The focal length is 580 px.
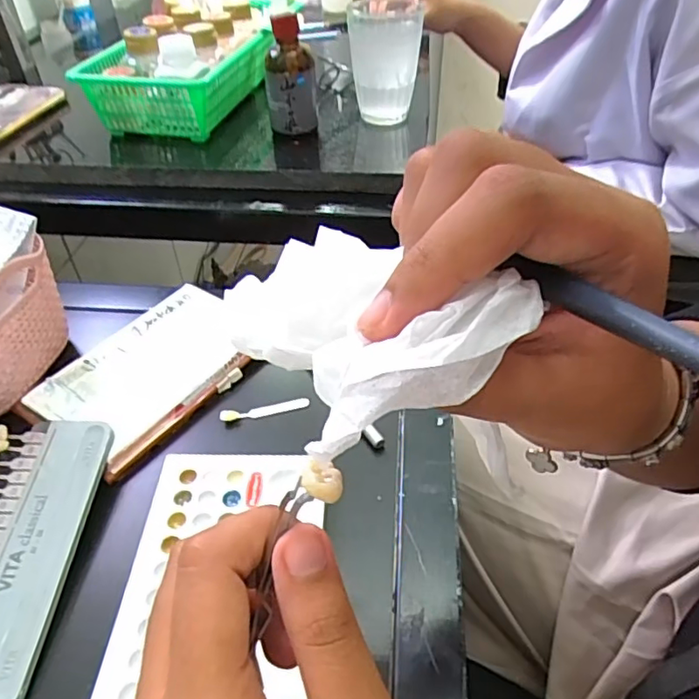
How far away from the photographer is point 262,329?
18.1cm

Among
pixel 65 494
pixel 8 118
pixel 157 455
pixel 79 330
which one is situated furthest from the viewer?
pixel 8 118

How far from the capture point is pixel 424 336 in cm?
11.9

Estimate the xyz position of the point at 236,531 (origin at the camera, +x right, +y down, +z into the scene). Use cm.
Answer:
(-2.9, 4.7, 15.1)

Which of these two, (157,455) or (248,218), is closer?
(157,455)

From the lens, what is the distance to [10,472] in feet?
1.06

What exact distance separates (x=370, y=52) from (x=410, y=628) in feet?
1.45

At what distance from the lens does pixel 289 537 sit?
0.15 meters

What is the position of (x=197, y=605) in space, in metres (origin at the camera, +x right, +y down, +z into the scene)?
(-0.036, 0.061, 0.139)

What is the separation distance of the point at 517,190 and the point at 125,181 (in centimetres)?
44.5

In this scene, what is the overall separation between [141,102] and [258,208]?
145mm

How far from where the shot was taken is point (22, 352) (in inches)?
14.36

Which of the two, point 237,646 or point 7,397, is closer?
point 237,646

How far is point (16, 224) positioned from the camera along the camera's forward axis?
0.37 meters

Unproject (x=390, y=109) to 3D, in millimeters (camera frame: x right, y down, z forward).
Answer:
(38, -222, 530)

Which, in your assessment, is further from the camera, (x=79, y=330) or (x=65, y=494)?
(x=79, y=330)

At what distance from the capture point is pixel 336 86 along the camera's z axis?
65.3 cm

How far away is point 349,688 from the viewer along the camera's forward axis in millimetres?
138

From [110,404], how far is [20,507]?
0.08m

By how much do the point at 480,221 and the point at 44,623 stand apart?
27.7 centimetres

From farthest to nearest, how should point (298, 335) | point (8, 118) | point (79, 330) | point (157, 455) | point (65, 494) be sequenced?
point (8, 118), point (79, 330), point (157, 455), point (65, 494), point (298, 335)

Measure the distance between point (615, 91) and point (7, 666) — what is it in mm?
650

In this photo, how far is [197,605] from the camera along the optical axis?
13.9 centimetres
